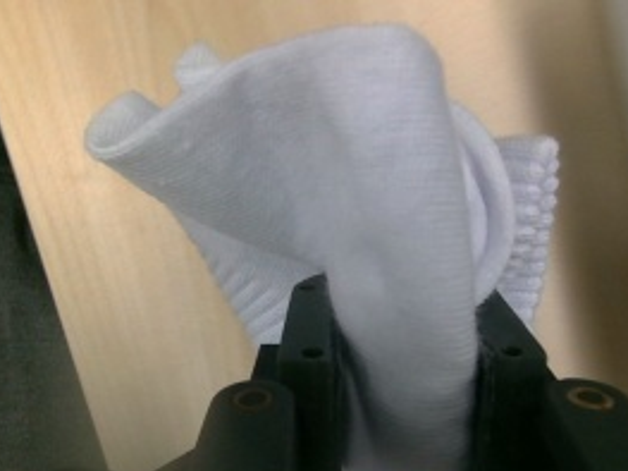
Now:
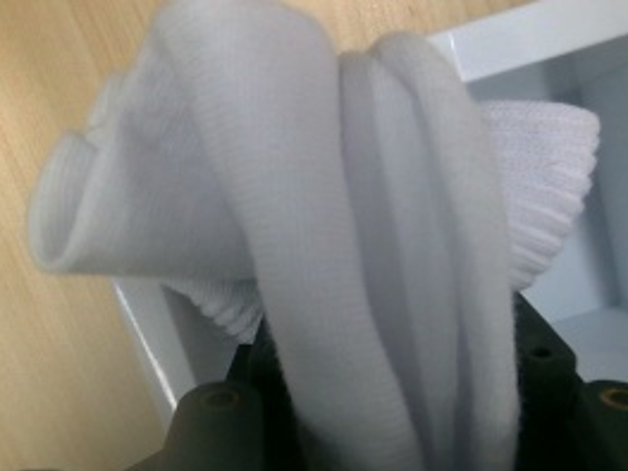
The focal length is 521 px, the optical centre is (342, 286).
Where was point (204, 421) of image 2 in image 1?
on the gripper
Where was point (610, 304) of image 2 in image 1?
out of view
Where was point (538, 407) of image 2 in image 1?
on the gripper
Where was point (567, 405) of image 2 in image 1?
on the gripper
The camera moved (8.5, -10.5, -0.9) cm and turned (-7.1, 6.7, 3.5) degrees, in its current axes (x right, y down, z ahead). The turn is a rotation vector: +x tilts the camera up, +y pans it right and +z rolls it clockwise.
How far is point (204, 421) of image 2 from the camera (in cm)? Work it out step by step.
Same point in image 1: it moves with the camera, so can't triangulate
Depth ≈ 6.9 cm
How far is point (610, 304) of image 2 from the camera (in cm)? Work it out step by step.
Same point in image 1: out of view, so can't triangulate
Depth ≈ 17.5 cm
